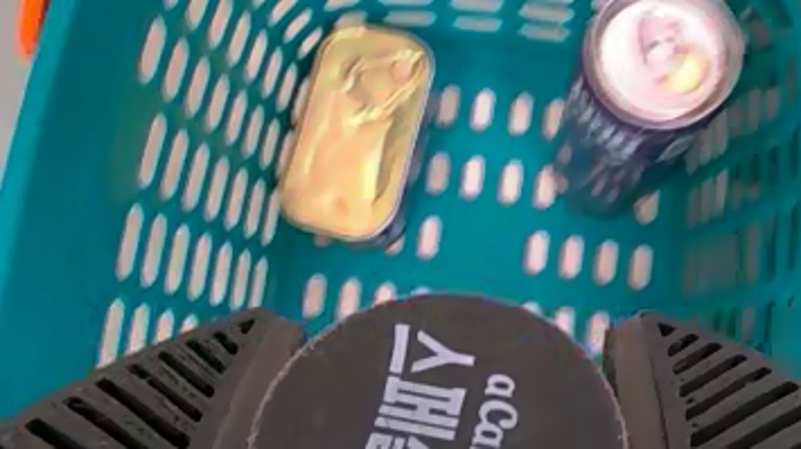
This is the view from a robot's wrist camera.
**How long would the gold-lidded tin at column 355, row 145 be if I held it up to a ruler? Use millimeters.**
About 104 mm.

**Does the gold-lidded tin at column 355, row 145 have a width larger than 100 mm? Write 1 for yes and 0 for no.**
0

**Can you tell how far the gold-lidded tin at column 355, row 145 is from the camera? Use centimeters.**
Maybe 41.0 cm.

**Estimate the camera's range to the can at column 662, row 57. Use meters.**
Approximately 0.313 m.

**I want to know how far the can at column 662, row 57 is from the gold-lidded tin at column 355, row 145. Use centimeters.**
16.1 cm or so.

